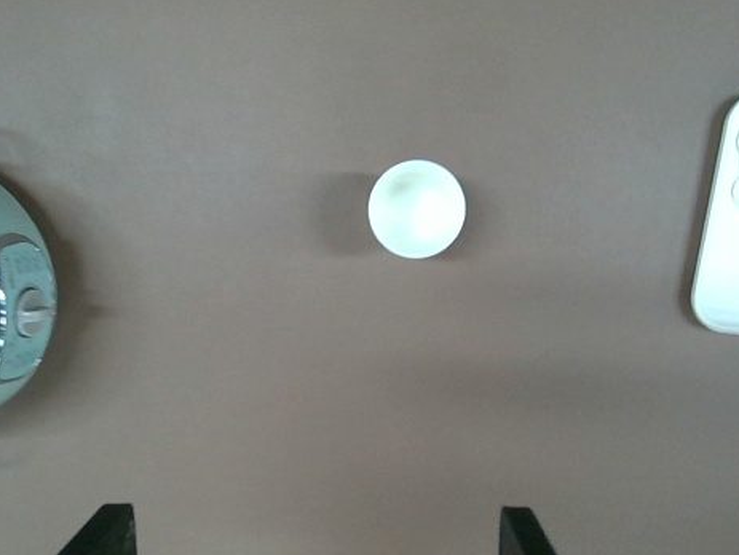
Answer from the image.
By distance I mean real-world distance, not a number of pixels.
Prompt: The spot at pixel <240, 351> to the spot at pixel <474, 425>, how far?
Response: around 0.239 metres

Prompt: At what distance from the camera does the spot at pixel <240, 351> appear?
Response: around 0.590 metres

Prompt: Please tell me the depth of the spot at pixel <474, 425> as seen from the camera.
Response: around 0.603 metres

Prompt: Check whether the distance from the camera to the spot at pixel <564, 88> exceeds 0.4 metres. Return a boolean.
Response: true

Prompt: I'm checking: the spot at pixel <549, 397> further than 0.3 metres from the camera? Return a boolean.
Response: true

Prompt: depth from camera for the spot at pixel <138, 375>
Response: around 0.589 metres

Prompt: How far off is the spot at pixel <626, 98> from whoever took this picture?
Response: around 0.576 metres

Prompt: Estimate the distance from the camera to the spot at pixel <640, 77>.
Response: around 0.575 metres

